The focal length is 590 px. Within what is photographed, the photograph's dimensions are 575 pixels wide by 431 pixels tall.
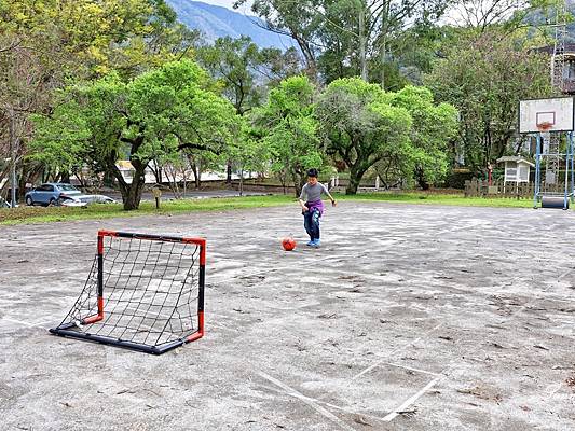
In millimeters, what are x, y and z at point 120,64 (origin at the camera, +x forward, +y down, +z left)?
(28396, -7295, 8044)

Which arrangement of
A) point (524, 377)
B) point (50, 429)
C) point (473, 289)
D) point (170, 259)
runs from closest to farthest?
point (50, 429) < point (524, 377) < point (473, 289) < point (170, 259)

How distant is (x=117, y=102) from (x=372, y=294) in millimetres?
15897

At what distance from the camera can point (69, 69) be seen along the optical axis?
23469 mm

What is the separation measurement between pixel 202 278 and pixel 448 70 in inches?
1350

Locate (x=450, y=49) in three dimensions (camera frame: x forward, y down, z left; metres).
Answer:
(43.55, -12.44, -12.16)

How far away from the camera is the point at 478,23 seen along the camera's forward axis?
4740 cm

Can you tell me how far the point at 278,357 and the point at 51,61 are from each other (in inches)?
827

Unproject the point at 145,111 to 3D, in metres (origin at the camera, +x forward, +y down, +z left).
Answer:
(20.54, -3.63, 4.96)

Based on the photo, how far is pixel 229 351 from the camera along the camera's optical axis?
5073mm

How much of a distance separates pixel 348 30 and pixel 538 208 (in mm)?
25732

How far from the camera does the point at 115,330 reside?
5795 millimetres

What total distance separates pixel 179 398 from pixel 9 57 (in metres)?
19.2

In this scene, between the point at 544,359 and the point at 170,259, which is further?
the point at 170,259

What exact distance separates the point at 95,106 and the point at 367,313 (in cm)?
1688

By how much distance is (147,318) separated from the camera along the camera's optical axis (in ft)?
20.5

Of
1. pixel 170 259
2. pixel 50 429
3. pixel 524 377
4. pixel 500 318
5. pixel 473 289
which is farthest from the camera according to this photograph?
pixel 170 259

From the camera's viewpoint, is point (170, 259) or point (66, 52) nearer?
point (170, 259)

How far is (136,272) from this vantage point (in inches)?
356

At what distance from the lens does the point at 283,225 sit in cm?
1658

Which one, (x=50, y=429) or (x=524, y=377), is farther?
(x=524, y=377)

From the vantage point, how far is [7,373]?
4.49m

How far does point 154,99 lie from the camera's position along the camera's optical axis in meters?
20.5
